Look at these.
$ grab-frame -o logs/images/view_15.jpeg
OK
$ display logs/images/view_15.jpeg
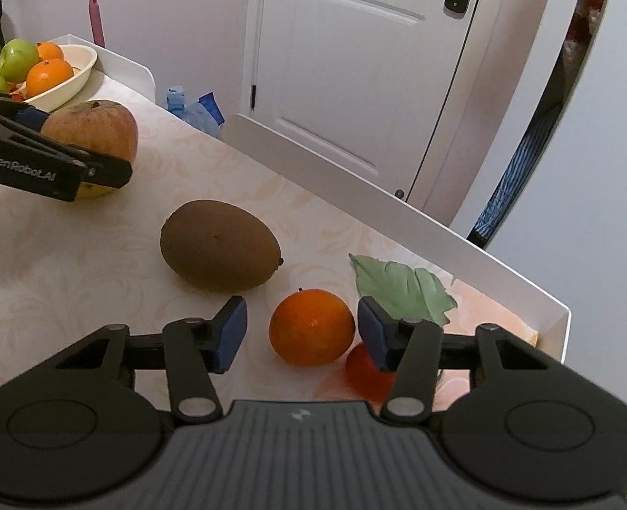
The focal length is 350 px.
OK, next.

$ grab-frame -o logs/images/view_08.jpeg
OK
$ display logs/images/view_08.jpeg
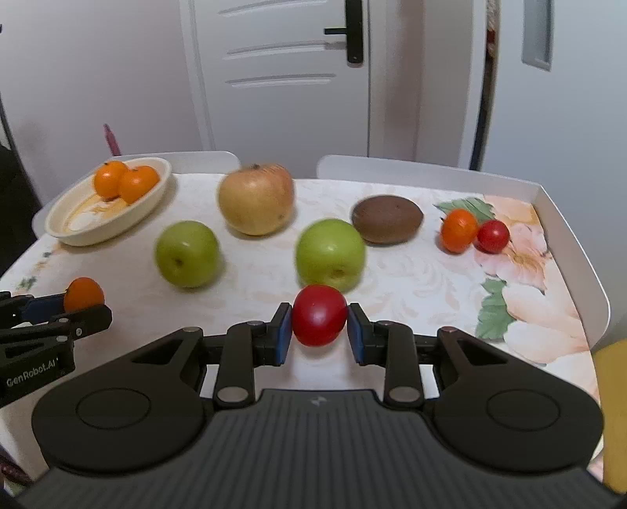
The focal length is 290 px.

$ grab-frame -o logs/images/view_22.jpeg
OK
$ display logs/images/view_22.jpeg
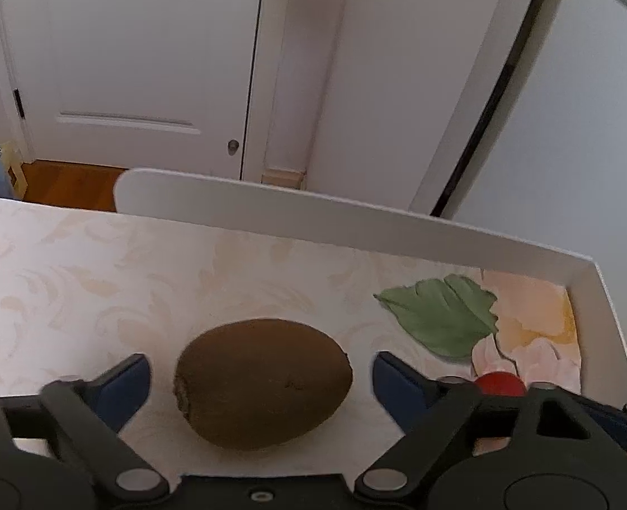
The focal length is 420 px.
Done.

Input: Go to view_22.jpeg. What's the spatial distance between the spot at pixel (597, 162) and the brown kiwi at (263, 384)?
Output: ~28.1 centimeters
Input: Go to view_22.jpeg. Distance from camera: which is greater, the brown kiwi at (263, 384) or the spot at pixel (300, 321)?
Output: the spot at pixel (300, 321)
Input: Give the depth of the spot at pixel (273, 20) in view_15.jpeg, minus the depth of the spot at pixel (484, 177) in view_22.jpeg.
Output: 84.0 centimeters
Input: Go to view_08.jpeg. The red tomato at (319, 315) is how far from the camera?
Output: ~13.3 centimeters
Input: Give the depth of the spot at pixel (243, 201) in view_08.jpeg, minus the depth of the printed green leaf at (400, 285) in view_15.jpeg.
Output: 3.6 centimeters
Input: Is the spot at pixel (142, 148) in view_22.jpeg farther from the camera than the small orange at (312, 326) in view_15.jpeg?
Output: yes
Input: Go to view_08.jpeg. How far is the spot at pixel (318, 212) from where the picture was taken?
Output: ~30.5 centimeters
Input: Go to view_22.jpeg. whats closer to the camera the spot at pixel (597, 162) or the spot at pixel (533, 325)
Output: the spot at pixel (533, 325)
